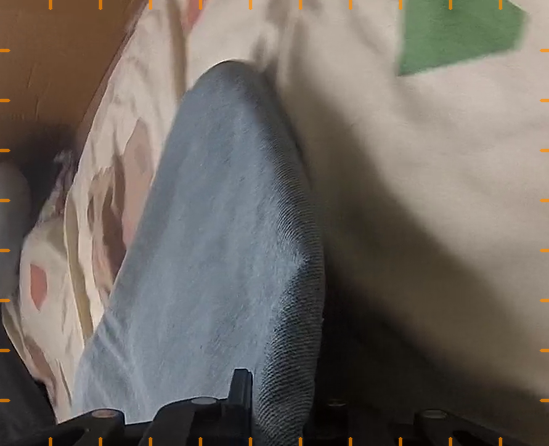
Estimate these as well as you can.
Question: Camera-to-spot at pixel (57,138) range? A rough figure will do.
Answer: Approx. 79 centimeters.

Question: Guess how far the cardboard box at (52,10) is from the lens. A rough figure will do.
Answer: Approx. 48 centimeters.

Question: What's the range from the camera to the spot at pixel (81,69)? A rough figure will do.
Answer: Approx. 62 centimeters.

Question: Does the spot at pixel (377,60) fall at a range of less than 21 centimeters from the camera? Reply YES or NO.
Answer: YES.

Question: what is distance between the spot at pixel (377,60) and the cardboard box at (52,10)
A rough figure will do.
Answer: Approx. 51 centimeters.

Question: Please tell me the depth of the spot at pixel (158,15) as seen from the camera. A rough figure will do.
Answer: Approx. 36 centimeters.

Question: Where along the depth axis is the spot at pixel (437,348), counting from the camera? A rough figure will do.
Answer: Approx. 12 centimeters.

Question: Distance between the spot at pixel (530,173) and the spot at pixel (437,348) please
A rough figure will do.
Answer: Approx. 5 centimeters.

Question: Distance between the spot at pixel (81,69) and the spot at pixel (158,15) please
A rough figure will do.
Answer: Approx. 32 centimeters.

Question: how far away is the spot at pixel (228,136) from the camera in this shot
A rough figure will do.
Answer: Approx. 18 centimeters.

